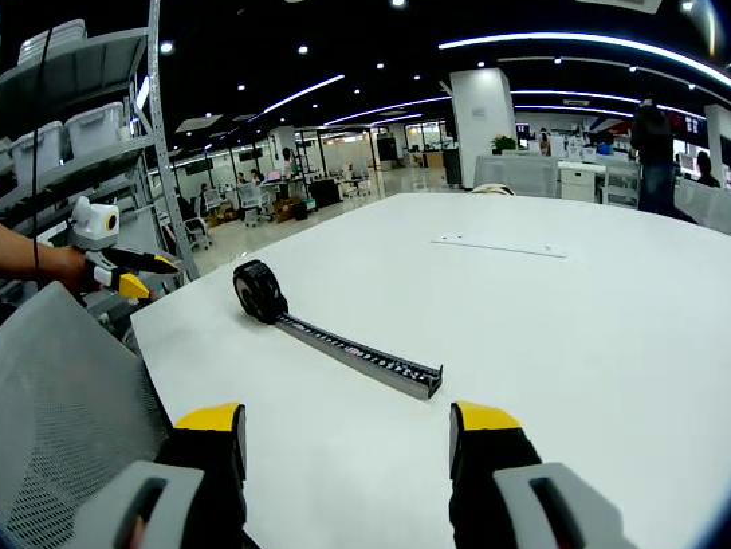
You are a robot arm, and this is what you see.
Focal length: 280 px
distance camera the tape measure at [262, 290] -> Roughly 378 mm
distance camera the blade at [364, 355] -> Roughly 290 mm
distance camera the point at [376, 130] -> Roughly 5496 mm
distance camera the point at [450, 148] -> Roughly 5349 mm
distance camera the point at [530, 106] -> Roughly 5131 mm
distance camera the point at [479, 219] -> Roughly 715 mm
